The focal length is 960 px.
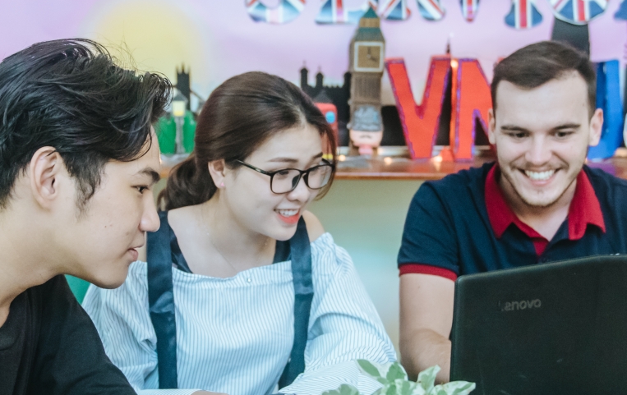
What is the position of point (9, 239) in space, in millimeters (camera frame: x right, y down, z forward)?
(-393, 54, 1214)

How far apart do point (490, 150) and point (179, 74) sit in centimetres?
126

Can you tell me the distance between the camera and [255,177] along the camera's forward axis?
76.7 inches

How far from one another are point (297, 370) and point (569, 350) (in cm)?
87

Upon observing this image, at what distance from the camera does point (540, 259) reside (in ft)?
7.06

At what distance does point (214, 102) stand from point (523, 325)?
110 cm

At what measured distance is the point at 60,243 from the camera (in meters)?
1.23

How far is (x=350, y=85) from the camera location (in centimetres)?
386

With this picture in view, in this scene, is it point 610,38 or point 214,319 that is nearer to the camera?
point 214,319

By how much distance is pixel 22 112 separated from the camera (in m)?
1.20

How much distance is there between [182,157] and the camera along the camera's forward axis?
3.60m

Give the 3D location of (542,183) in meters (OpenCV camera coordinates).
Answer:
(0.50, -0.03, 2.12)

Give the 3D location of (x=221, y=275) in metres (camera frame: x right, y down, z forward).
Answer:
(-0.19, 0.16, 1.98)

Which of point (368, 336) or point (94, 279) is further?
point (368, 336)

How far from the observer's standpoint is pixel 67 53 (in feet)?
4.15

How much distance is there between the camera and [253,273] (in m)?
1.97

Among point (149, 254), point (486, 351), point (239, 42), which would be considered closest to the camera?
point (486, 351)

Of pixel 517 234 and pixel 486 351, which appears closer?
pixel 486 351

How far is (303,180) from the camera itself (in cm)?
197

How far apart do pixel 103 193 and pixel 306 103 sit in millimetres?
885

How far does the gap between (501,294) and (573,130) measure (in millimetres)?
1071

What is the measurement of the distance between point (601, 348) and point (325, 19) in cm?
277

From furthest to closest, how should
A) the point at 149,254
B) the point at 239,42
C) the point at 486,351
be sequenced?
the point at 239,42 → the point at 149,254 → the point at 486,351
